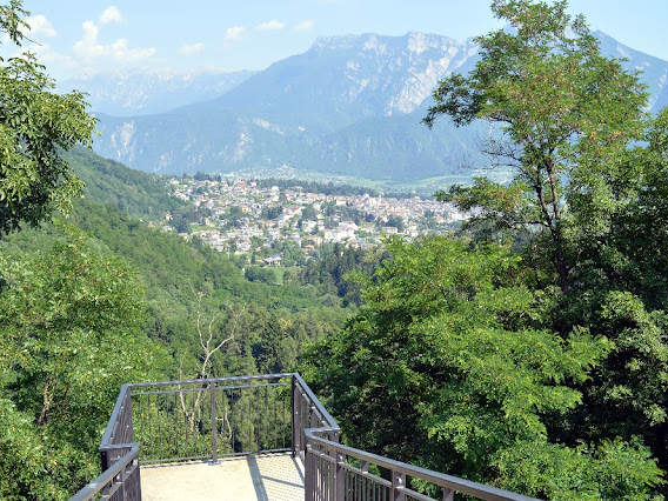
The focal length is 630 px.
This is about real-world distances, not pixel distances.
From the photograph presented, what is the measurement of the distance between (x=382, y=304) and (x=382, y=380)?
1.82 metres

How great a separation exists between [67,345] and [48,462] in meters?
2.45

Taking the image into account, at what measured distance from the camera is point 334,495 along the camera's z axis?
439 cm

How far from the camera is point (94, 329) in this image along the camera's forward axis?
13.6 metres

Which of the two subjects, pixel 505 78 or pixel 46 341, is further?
pixel 505 78

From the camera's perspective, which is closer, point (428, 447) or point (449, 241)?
point (428, 447)

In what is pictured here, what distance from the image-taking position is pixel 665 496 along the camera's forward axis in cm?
1242

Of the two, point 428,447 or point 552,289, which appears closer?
point 428,447

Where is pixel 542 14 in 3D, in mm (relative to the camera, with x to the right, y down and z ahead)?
(5388, -6084, 16246)

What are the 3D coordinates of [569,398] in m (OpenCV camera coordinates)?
(4.06, 2.54, 10.84)

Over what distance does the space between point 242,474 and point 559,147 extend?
35.9 ft

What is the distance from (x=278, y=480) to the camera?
20.6 feet

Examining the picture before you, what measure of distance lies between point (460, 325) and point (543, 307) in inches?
111

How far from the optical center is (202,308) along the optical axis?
250 ft

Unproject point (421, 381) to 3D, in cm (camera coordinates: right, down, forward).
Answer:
(187, 279, 1342)

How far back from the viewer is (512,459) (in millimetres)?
10457

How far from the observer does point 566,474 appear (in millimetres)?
10080

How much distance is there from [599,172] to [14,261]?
12109 mm

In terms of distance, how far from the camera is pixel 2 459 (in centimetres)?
975

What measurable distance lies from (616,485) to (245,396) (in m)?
46.3

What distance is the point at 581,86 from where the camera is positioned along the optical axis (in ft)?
51.8
